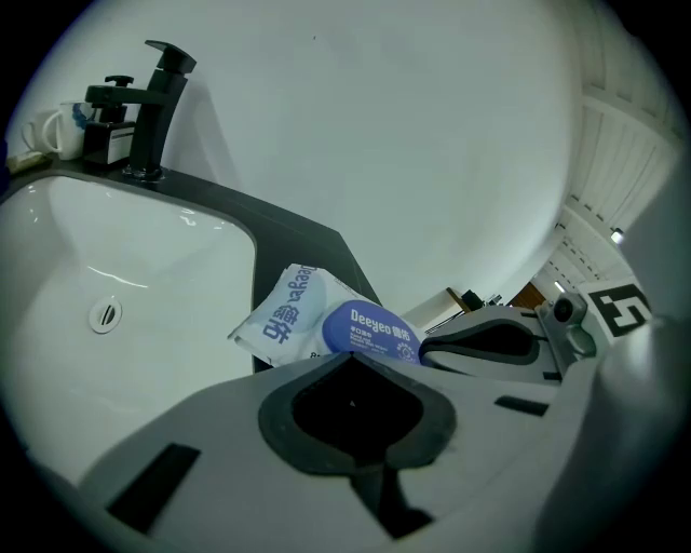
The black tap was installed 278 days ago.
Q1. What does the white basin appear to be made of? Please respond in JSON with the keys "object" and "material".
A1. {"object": "white basin", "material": "ceramic"}

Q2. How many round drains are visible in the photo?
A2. One drain

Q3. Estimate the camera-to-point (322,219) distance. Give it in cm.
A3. ~35.7 centimetres

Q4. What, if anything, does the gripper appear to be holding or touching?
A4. The gripper appears to be touching a soft white and blue packet labelled "Deeyeo".

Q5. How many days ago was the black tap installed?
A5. The black tap was installed 278 days ago.

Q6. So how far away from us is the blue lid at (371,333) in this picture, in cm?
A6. ~13.6 centimetres

